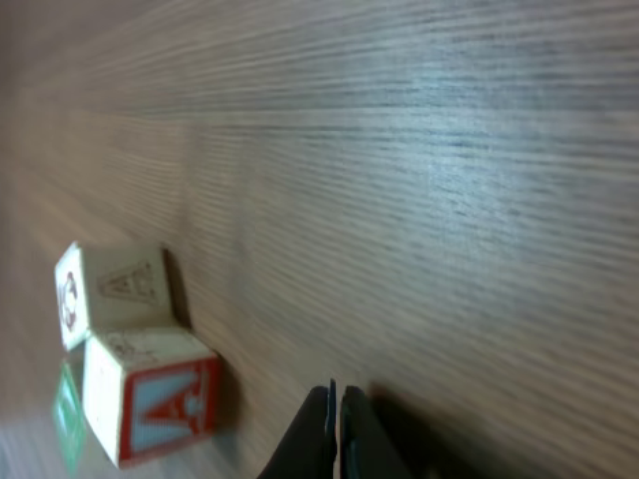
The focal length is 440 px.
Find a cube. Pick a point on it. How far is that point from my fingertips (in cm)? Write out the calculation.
Where the fingertips would meet: at (337, 407), depth ≈ 9.5 cm
Cube: at (153, 369), depth ≈ 12.0 cm
Forward = object depth - fingertip depth = 12.0 - 9.5 = 2.5 cm
Right of the fingertips ≈ -5.0 cm
Down from the fingertips ≈ -0.1 cm
Distance = √(forward² + right² + down²) = √(2.5² + (-5.0)² + (-0.1)²) = 5.6 cm
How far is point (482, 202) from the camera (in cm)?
7.7
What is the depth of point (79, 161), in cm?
24.3
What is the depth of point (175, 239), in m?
0.16
